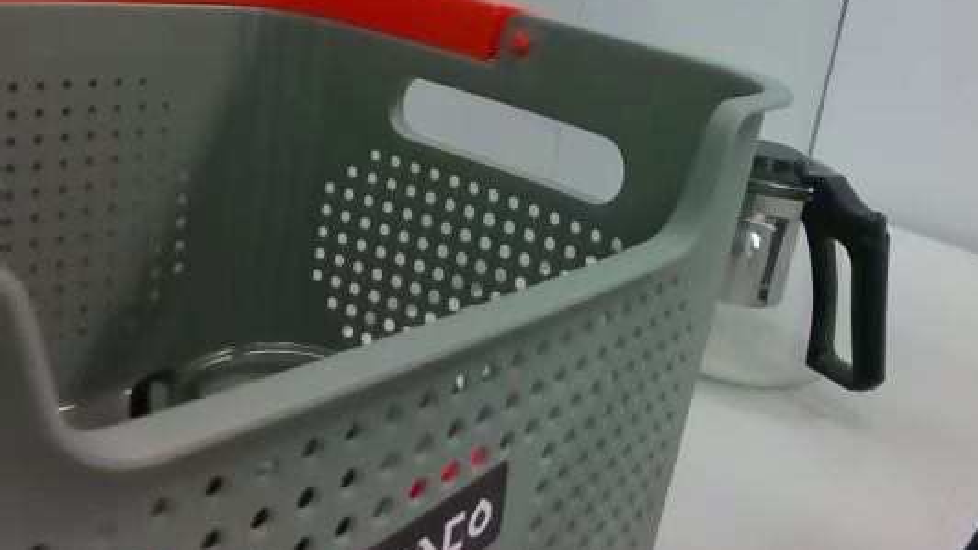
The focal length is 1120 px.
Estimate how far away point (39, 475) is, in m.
0.156
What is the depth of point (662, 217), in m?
0.404
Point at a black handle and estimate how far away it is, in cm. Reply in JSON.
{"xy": [835, 217], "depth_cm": 57.0}
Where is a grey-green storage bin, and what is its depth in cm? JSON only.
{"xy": [217, 183], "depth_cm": 47.9}
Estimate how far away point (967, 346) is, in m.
0.730
